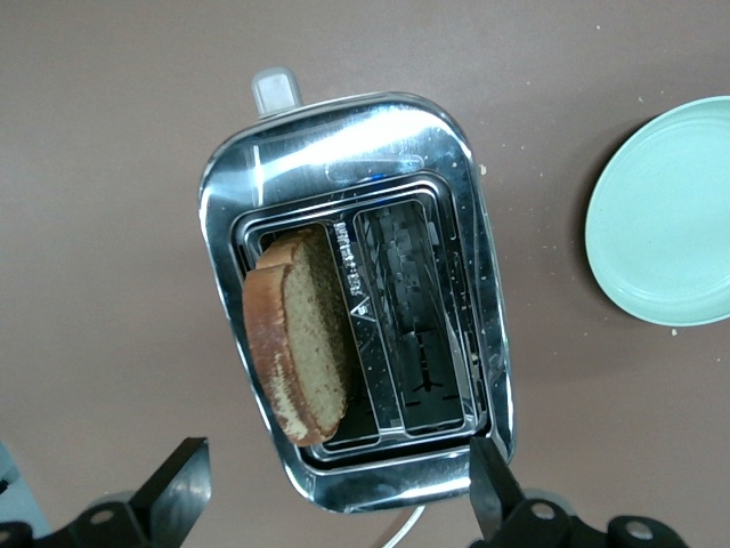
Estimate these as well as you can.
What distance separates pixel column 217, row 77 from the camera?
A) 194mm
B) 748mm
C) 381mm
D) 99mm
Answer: C
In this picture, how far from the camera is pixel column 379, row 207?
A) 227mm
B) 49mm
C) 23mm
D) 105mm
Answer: A
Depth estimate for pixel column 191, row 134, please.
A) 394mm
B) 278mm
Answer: A
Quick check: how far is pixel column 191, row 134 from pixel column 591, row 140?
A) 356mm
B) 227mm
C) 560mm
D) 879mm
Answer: A
